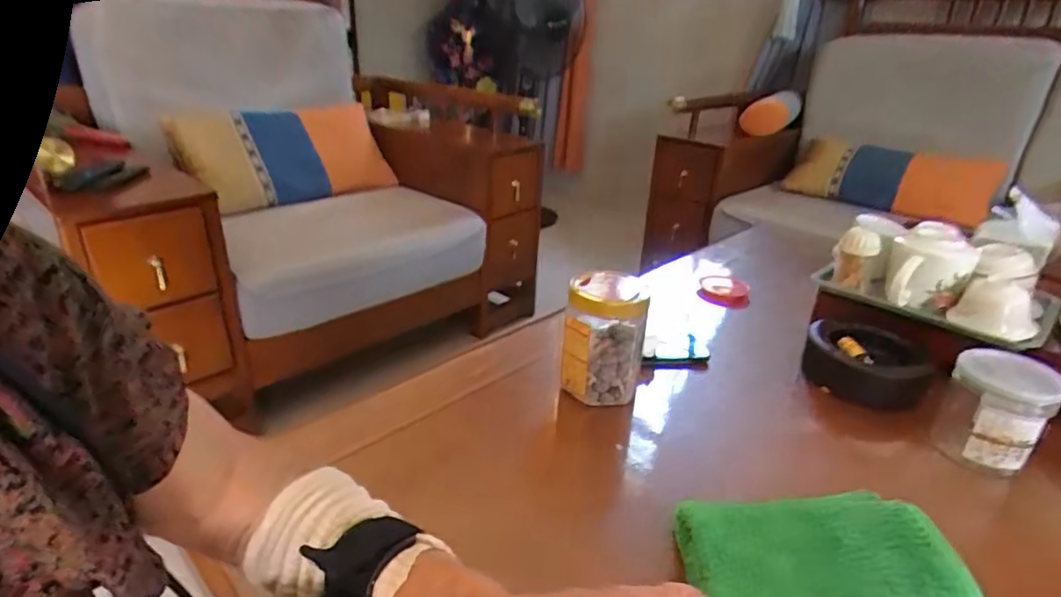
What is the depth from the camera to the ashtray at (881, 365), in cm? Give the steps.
Opposite edges: (804, 347), (930, 385)
Physical size across the view ≈ 16.2 cm
Size in the image = √((930 − 804)² + (385 − 347)²) = 132 px
Focal length ≈ 590 px
Distance from the camera = focal length × physical size / size in the image = 590 × 16.2 / 132 = 72.4 cm
